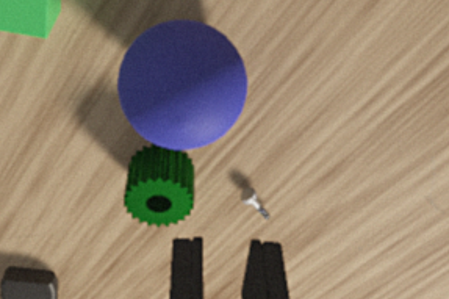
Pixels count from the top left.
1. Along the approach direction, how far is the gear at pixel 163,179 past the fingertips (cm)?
6
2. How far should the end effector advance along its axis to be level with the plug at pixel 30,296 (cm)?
6
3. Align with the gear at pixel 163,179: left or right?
left
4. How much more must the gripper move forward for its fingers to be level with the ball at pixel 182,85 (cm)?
4
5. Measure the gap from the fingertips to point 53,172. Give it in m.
0.11
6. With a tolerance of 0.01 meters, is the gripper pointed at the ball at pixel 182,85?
nope
